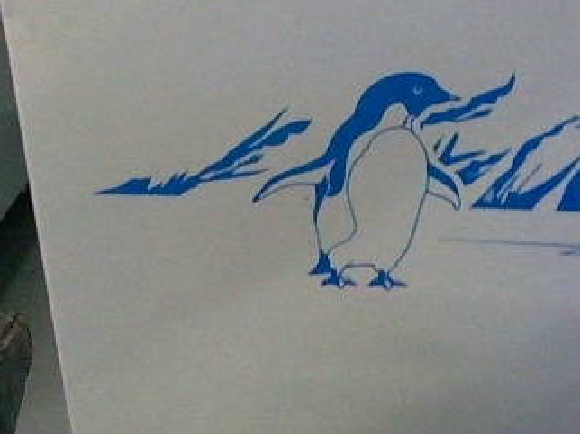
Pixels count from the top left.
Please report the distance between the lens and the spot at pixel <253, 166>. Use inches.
Roughly 12.2 in.
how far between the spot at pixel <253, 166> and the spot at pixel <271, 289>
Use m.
~0.065 m
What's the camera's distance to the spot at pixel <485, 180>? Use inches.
The camera is 12.3 in from the spot at pixel <485, 180>.
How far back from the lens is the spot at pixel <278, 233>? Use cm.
I'd say 32.5 cm.
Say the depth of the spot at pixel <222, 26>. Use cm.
It's about 27.4 cm away.
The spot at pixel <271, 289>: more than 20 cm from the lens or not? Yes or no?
Yes
